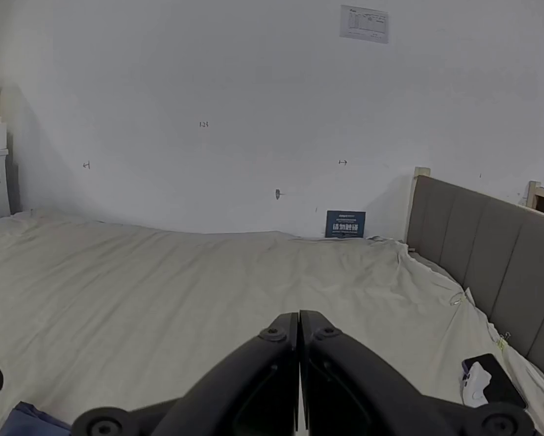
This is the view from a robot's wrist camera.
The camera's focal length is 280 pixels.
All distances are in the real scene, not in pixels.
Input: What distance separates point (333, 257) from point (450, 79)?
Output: Roughly 977mm
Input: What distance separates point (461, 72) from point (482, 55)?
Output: Roughly 188mm
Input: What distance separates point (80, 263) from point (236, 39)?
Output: Roughly 1047mm
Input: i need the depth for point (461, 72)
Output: Roughly 979mm
